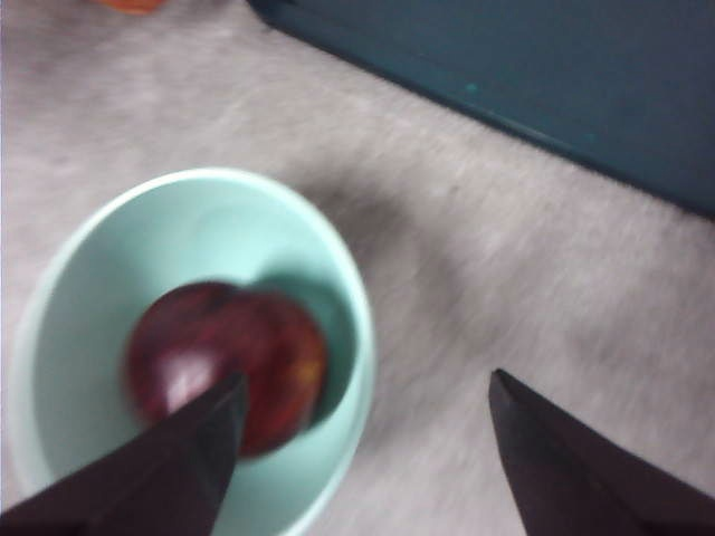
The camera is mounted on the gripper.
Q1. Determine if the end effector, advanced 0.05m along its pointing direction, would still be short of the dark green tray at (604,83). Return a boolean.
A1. true

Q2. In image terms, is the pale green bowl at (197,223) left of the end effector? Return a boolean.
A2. true

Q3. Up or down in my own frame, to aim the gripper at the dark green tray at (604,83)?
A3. up

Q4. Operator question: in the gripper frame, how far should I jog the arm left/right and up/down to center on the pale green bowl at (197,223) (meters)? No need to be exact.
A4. 0.06m to the left, 0.02m up

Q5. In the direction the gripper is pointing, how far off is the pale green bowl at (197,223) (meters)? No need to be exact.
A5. ~0.07m

